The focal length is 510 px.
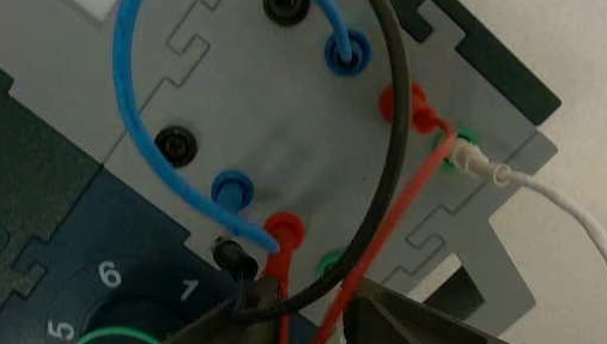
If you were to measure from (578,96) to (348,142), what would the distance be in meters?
0.14

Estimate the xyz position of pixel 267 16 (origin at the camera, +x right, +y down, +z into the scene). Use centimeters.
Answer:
(-1.1, -4.5, 15.2)

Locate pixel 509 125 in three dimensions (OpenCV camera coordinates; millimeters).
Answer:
(63, -14, 161)

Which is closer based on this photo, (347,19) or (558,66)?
(347,19)

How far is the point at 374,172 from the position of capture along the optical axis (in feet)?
0.54

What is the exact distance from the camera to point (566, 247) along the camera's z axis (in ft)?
0.88

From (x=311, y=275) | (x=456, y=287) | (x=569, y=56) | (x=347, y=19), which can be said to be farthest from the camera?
(x=569, y=56)

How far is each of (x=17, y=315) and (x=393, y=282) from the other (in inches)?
5.48

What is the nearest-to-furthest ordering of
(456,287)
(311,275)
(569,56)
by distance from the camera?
(311,275), (456,287), (569,56)

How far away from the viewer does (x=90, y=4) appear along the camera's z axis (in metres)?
0.15

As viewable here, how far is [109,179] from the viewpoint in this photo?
168mm

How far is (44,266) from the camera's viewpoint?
0.581ft

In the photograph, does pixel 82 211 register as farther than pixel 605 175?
No

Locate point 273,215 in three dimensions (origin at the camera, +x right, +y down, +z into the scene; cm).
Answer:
(-1.0, 1.5, 17.0)

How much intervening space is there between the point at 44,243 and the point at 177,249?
48mm

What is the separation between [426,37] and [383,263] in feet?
0.24

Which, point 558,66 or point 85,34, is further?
point 558,66

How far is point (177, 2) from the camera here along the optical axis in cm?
15.2

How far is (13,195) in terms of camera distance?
17.0cm

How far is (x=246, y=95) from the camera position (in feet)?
0.52

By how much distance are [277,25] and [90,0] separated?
0.06m

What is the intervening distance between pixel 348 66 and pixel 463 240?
0.228 feet

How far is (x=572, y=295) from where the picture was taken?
0.28 metres
